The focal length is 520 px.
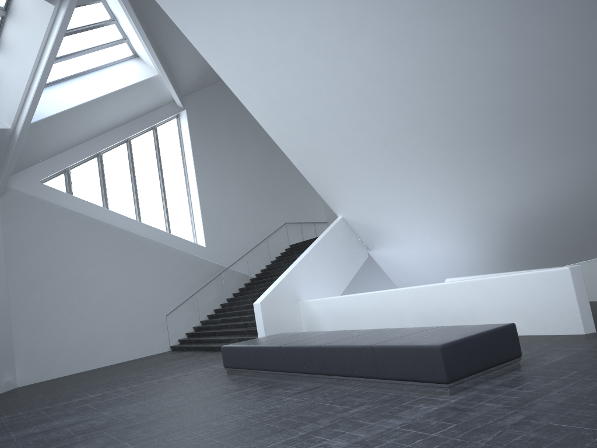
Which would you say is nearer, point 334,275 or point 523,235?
point 523,235

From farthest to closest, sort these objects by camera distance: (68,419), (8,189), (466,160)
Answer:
(8,189), (466,160), (68,419)

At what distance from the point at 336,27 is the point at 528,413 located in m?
7.82

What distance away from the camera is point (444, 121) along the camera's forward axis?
10788 mm

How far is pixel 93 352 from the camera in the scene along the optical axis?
16576 millimetres

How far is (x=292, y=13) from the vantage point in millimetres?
10374

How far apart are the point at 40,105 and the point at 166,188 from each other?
6406 millimetres

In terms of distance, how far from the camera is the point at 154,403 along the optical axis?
27.6 feet

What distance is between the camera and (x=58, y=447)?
6.47m

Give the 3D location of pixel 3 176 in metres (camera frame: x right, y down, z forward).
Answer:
(-8.47, -1.37, 14.86)

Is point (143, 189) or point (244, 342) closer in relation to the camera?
point (244, 342)

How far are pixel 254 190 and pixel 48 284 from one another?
407 inches

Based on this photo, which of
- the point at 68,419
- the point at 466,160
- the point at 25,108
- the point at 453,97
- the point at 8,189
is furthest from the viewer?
the point at 8,189

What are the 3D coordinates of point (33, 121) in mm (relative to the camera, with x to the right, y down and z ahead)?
(-7566, -2922, 14763)

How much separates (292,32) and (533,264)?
8.91m

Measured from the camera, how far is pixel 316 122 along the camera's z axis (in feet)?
44.6

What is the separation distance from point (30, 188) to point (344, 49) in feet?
36.5

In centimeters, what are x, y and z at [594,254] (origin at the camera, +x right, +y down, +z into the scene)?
(695, 72, 1215)

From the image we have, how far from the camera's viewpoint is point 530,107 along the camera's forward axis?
9.20 metres

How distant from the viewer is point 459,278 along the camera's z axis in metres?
12.3

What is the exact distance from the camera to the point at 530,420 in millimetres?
4529

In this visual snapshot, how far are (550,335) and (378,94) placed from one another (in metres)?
5.88

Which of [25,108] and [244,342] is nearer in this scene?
[244,342]
